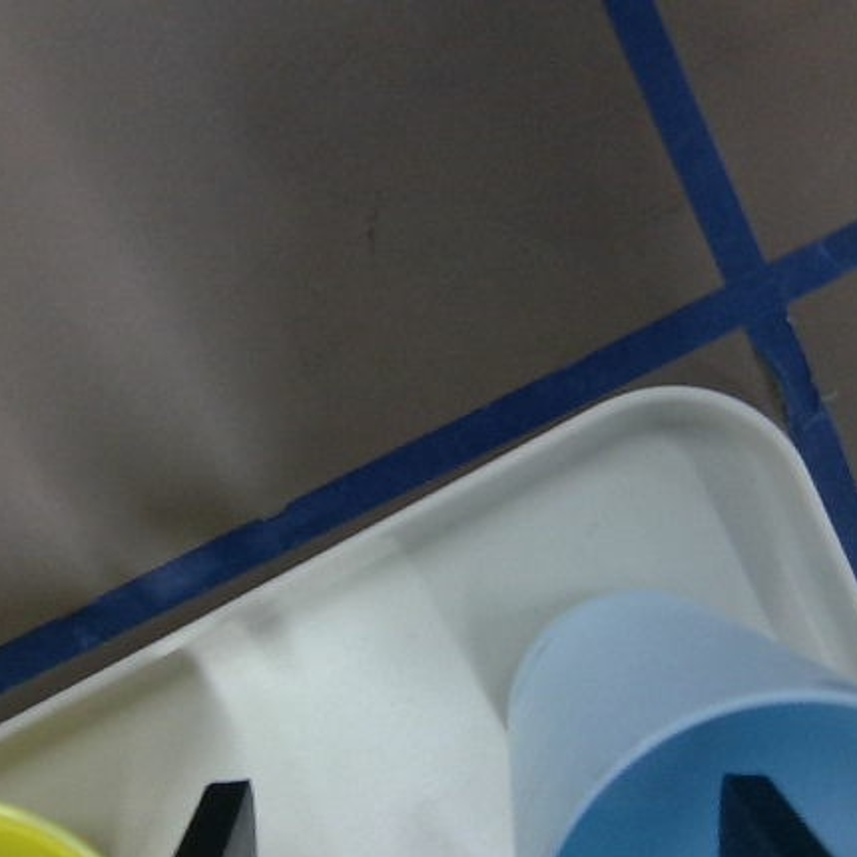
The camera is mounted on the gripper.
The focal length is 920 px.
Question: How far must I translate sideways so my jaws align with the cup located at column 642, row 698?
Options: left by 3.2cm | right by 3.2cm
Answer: right by 3.2cm

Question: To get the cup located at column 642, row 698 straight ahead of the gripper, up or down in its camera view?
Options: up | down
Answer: up

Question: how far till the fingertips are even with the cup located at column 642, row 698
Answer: 2.1cm

